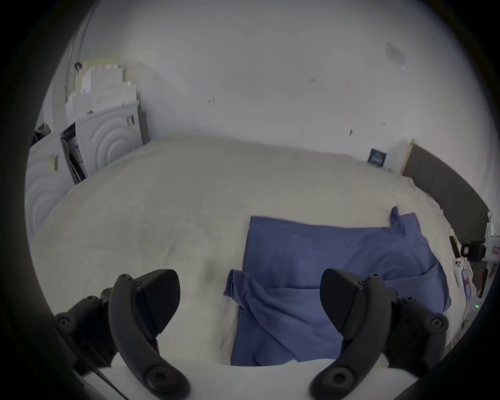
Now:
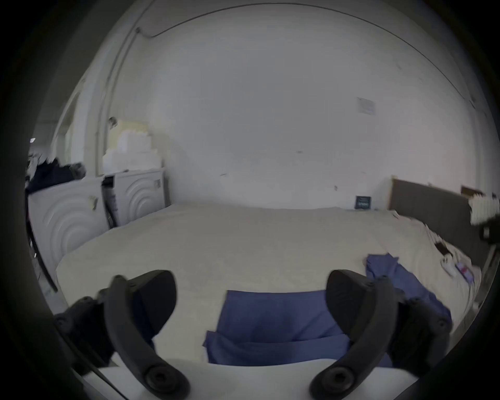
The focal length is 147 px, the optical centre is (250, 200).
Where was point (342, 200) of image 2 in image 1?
[355, 150]
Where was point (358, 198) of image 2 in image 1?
[373, 151]
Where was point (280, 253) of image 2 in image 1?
[286, 210]
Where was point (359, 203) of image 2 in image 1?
[373, 158]
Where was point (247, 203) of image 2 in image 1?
[239, 136]
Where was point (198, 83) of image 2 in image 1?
[186, 5]
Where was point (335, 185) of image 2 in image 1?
[351, 129]
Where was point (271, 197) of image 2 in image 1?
[270, 130]
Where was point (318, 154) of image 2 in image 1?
[336, 88]
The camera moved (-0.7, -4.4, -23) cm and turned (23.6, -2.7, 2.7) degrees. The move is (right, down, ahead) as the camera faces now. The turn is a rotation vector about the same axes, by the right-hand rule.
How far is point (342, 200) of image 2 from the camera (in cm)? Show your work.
In image 1: (355, 150)
Lens distortion: too large to triangulate
Estimated depth ~ 113.8 cm
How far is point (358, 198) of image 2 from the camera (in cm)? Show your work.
In image 1: (373, 151)
Lens distortion: too large to triangulate
Estimated depth ~ 110.3 cm
